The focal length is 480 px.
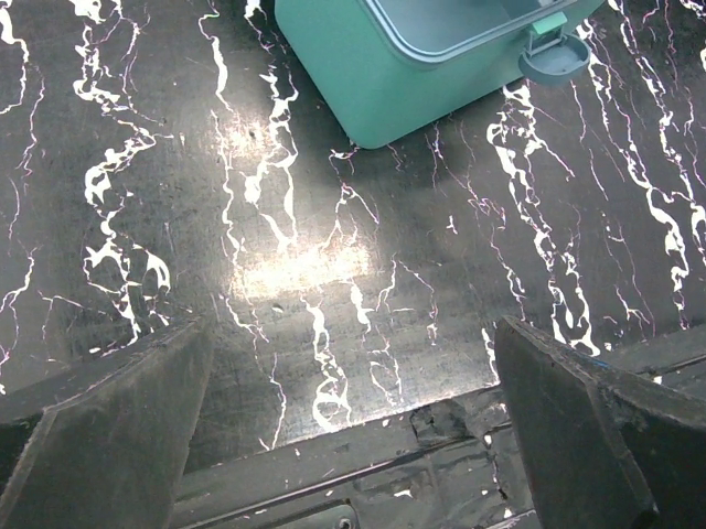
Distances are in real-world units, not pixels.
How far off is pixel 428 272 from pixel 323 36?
187 millimetres

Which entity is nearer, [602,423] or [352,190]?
[602,423]

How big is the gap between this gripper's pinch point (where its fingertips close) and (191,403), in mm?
52

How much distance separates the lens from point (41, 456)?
0.070 m

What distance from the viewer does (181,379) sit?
4.88 inches

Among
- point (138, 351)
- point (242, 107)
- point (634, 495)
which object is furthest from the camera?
point (242, 107)

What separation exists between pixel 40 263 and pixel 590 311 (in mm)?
419

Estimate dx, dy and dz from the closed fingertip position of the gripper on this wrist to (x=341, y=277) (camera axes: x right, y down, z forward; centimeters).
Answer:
(-0.8, -1.0, 20.8)

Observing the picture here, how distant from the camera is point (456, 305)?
14.72 inches

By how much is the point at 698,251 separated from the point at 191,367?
48.8 cm

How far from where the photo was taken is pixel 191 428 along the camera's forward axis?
5.19 inches

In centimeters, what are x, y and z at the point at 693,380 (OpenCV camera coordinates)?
(30.2, 10.3, 41.3)

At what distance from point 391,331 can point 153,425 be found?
26.2cm

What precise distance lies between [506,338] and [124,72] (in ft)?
1.131

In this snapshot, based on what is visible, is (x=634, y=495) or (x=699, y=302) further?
(x=699, y=302)

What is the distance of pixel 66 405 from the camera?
7.8 centimetres

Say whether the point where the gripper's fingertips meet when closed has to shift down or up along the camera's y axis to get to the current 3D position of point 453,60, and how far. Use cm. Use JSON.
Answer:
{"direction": "up", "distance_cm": 13.9}

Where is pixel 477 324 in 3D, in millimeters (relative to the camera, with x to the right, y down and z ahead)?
(98, 47, 375)

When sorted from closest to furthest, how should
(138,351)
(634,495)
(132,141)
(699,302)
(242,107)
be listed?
(634,495) → (138,351) → (132,141) → (242,107) → (699,302)

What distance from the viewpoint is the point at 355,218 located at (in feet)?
1.215

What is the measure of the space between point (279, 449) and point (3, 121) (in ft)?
0.960

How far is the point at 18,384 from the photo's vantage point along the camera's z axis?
29.5 centimetres

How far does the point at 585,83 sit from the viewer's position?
455mm

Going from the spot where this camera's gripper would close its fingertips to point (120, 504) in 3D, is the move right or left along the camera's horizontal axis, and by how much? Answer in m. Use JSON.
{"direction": "left", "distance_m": 0.045}

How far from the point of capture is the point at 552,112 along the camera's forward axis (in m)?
0.438

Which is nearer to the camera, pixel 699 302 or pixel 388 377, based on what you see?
pixel 388 377

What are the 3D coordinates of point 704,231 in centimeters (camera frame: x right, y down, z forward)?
(33.9, -3.1, 45.0)
